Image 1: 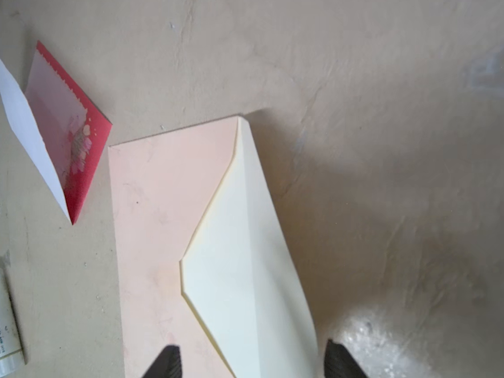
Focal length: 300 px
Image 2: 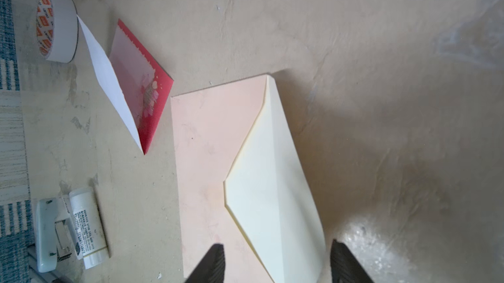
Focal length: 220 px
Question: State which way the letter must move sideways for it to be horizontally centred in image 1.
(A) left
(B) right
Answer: B

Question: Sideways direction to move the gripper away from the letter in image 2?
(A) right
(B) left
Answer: A

